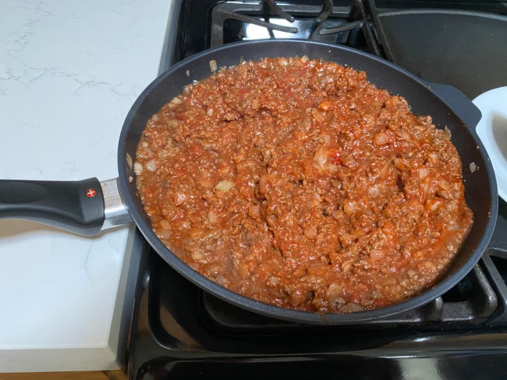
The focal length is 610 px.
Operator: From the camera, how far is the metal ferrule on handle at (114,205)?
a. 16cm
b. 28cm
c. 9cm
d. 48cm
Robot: d
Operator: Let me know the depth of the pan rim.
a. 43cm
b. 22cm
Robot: a
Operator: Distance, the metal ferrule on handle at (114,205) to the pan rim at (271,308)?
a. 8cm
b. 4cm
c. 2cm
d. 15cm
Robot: d
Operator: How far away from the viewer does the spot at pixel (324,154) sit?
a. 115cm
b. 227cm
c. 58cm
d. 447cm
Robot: c
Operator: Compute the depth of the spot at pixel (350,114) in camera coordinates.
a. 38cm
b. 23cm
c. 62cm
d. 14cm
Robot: c
